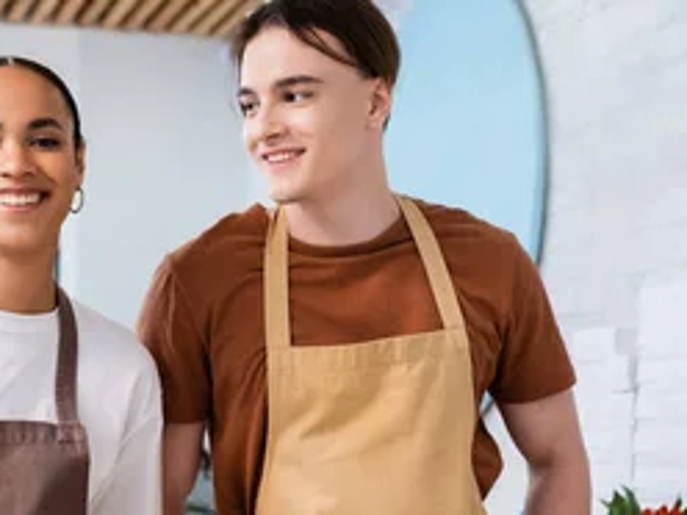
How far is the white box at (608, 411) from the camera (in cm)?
259.1
